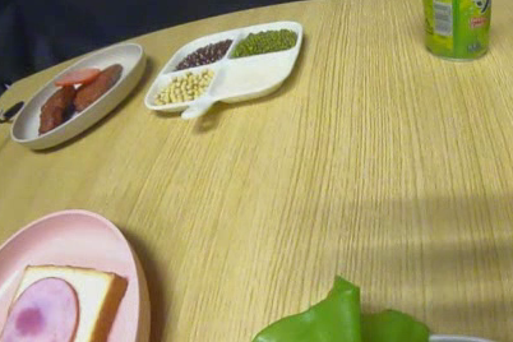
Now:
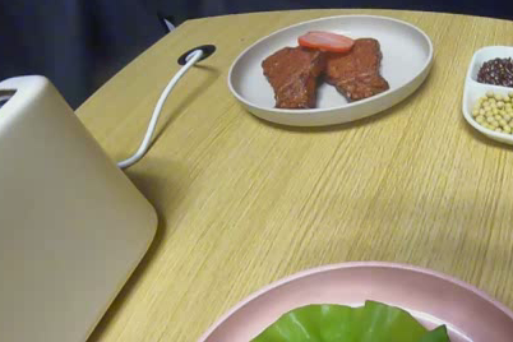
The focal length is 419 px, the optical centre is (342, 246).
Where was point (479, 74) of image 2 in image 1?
[176, 66]
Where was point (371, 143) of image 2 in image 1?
[92, 143]
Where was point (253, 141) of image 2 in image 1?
[28, 165]
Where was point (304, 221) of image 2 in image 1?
[42, 209]
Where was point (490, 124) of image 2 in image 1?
[162, 101]
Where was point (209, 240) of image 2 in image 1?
out of view
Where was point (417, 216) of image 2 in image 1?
[103, 184]
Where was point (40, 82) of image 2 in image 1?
out of view
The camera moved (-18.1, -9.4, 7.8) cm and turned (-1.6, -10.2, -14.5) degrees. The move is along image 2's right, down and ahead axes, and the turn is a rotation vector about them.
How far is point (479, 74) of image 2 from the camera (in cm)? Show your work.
In image 1: (176, 66)
Lens distortion: too large to triangulate
Estimated depth ~ 35.4 cm
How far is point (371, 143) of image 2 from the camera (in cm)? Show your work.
In image 1: (92, 143)
Lens distortion: too large to triangulate
Estimated depth ~ 33.4 cm
